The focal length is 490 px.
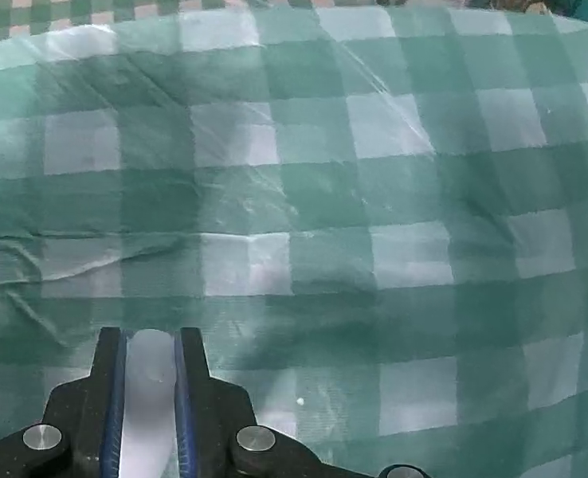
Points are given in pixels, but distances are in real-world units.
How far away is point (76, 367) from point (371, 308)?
0.407 ft

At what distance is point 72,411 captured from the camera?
8.0 cm

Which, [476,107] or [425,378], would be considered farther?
[476,107]

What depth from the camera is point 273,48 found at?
0.711 ft

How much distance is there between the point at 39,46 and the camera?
206 mm

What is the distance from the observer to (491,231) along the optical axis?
21.1cm

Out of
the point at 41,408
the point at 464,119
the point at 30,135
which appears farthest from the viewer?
the point at 464,119

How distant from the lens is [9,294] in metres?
0.19

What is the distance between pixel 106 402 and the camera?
0.08 m

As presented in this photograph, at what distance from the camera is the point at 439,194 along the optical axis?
0.21 m

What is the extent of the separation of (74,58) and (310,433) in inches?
7.89

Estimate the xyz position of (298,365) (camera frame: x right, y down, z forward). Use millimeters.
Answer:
(3, 50, 194)

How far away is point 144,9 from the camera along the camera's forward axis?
1.913 feet

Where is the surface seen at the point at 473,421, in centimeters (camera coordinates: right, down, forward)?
(8.3, 7.7, 19.6)

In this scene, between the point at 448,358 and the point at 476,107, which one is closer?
the point at 448,358

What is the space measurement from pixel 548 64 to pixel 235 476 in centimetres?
24.9

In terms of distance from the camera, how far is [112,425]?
8.1 cm

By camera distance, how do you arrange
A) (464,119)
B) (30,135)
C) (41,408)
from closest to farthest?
(41,408) → (30,135) → (464,119)

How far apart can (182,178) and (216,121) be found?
0.098ft

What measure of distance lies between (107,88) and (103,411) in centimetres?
17.0

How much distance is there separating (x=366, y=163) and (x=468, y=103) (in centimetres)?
6.3

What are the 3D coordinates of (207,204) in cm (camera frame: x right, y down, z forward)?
(-3.6, -1.4, 20.1)

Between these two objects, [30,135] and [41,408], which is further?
[30,135]
